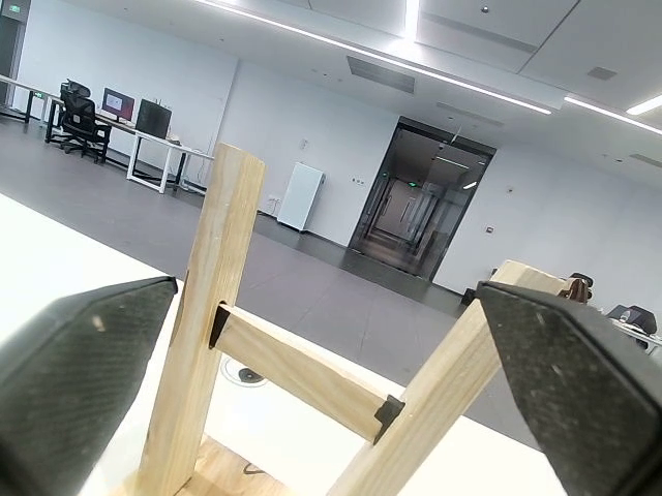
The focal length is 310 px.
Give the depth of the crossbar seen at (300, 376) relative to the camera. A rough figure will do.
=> 17 centimeters, roughly.
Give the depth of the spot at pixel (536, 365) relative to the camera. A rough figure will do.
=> 7 centimeters, roughly.
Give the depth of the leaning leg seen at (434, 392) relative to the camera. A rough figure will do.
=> 15 centimeters, roughly.
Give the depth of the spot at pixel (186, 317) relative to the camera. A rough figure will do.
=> 18 centimeters, roughly.
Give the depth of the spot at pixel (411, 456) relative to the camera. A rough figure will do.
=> 15 centimeters, roughly.
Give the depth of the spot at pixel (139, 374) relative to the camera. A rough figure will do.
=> 8 centimeters, roughly.
